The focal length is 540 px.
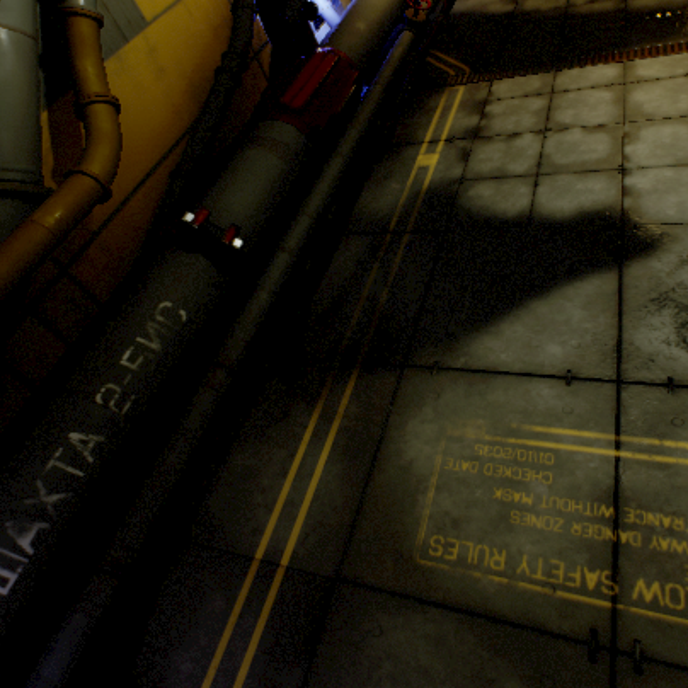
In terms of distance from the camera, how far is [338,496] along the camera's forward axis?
3722mm

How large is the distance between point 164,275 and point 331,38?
4.25 meters

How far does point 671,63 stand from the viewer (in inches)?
205

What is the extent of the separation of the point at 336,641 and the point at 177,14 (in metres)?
6.08

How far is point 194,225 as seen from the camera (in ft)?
14.8

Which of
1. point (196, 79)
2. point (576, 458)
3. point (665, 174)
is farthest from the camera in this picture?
point (196, 79)

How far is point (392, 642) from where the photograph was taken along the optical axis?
10.2ft

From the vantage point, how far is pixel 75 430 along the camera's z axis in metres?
3.95

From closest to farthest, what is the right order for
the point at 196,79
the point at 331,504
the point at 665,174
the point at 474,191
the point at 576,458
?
the point at 576,458, the point at 331,504, the point at 665,174, the point at 474,191, the point at 196,79

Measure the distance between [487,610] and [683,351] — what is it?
6.56ft

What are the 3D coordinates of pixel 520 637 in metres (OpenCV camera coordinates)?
(0.90, 1.45, 2.88)

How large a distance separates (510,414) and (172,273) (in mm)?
2925

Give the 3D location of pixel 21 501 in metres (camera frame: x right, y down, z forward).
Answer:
(-1.97, 0.94, 3.71)

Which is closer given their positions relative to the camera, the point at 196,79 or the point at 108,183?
the point at 108,183

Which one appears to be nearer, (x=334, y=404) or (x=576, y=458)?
(x=576, y=458)

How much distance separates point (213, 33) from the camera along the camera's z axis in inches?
246

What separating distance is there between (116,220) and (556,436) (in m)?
4.42

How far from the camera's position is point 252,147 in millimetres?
5552

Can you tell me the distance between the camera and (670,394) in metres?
3.27

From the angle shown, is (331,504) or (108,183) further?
(108,183)

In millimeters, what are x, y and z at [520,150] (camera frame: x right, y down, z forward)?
(1807, -1979, 5225)

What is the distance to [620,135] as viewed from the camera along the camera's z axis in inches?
190

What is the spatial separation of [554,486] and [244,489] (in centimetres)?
208
